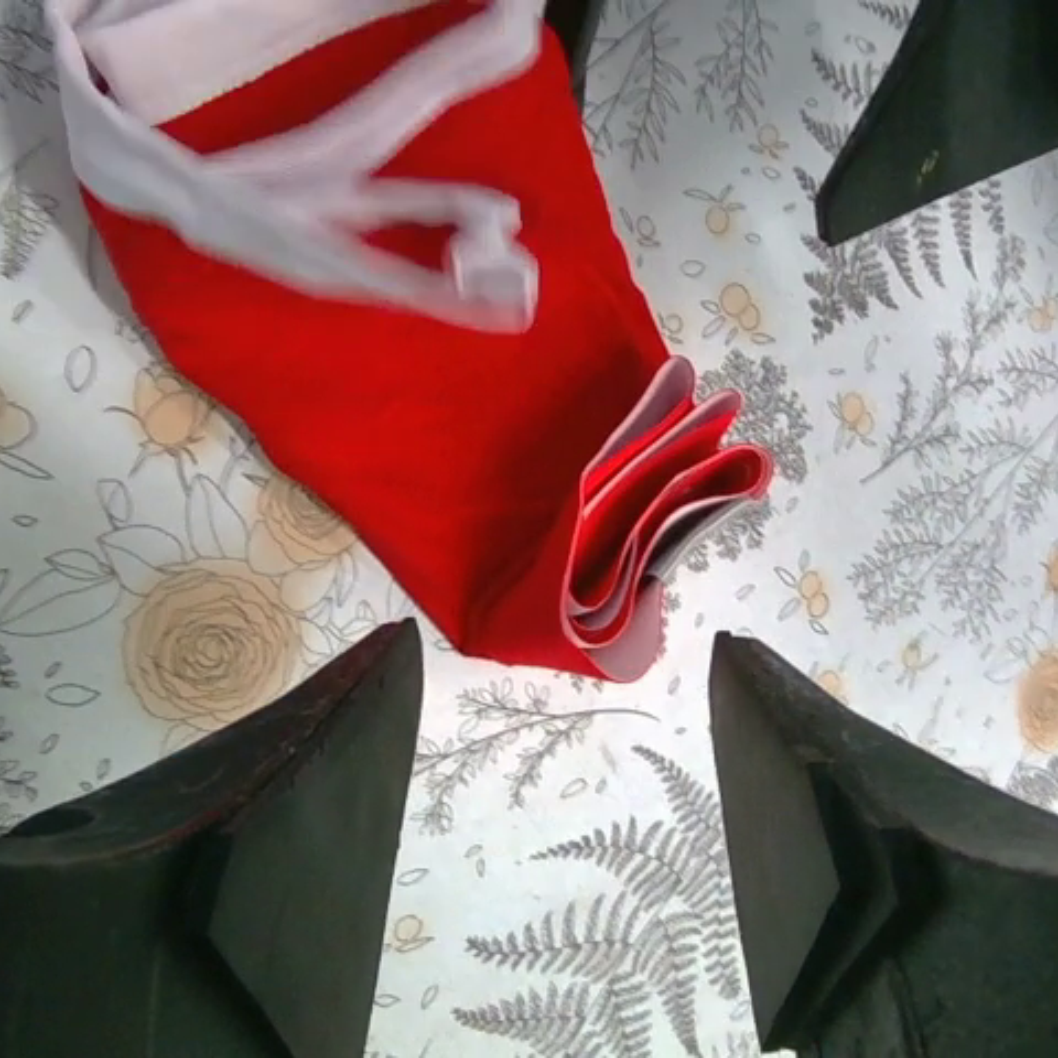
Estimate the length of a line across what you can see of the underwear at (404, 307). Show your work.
Physical size: about 10.1 cm
Opposite edges: (218, 402), (608, 205)
Size in pixels = sqrt((608 - 218)^2 + (402 - 205)^2) = 437 px
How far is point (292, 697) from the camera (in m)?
0.111
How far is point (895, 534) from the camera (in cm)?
33.4
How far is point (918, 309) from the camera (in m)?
0.330
